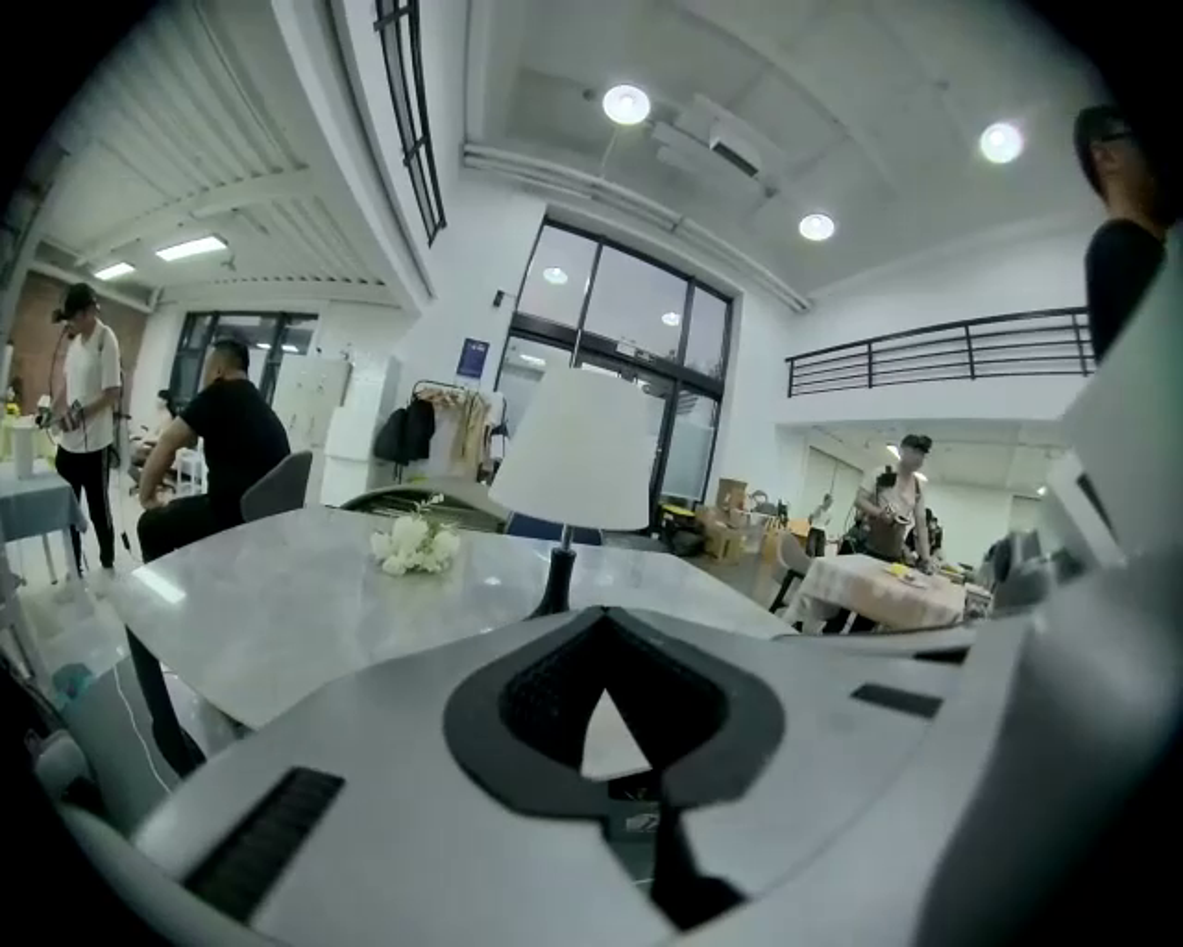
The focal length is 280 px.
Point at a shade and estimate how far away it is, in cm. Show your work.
Position in the image: (579, 452)
Edges: (566, 523), (587, 369)
Span in pixels = sqrt((587 - 566)^2 + (523 - 369)^2) = 155 px
Physical span ≈ 17.2 cm
Depth = focal length * physical span / span in pixels = 280 * 17.2 / 155 = 31.1 cm
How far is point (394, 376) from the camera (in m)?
2.709
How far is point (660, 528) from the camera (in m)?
4.092
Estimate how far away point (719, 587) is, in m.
0.687
